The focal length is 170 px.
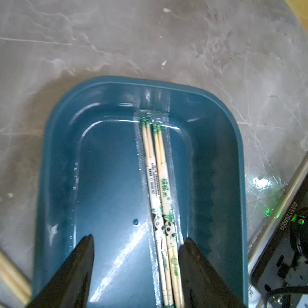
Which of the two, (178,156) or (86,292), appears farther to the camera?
(178,156)

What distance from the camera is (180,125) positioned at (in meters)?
0.20

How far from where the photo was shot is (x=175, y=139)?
0.676 feet

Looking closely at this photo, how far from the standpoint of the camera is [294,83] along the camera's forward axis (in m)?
0.28

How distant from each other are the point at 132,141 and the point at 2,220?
146mm

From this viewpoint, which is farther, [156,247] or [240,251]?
[156,247]

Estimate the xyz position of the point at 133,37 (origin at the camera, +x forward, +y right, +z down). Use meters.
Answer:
(0.200, -0.025, -0.129)

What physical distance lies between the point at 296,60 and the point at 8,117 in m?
0.40

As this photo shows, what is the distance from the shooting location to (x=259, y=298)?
233 mm

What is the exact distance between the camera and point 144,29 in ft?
0.68

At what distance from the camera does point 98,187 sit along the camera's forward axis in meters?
0.18

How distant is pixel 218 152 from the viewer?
6.92 inches

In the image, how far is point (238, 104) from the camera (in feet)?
0.81

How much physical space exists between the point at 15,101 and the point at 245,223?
233 millimetres

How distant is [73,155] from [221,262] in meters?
0.17

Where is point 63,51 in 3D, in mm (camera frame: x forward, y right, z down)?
(172, -98, -103)

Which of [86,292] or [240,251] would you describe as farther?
[240,251]
